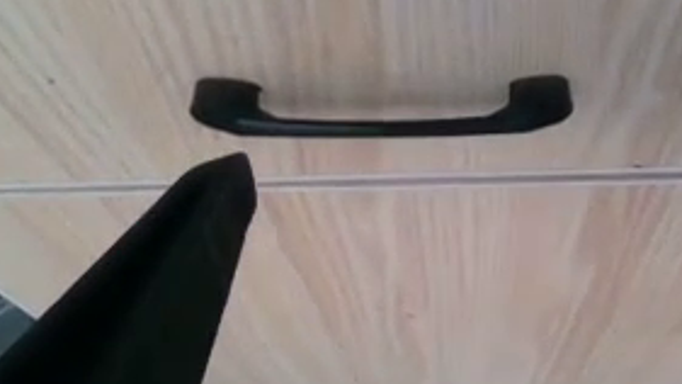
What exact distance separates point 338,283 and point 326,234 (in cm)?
5.8

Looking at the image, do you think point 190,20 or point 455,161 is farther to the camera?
point 455,161

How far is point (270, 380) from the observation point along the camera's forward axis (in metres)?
0.588

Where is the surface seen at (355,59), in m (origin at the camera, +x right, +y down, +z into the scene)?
(0.006, -0.042, 0.262)

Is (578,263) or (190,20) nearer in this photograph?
(190,20)

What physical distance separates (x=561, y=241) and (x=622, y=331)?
14.7 cm

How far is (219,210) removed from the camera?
0.124 metres

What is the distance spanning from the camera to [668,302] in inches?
17.25

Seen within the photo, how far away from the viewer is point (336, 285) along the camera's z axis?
429mm

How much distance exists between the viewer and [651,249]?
37.6cm

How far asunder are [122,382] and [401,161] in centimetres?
22.9

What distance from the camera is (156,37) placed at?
260 mm

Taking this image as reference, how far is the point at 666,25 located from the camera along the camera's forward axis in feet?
0.774

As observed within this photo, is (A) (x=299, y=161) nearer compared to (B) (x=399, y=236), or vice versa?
(A) (x=299, y=161)

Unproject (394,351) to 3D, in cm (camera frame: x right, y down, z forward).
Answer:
(3.5, 10.2, 52.1)

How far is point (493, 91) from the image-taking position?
0.272 meters

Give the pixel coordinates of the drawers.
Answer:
(459, 319)

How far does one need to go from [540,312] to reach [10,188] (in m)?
0.271
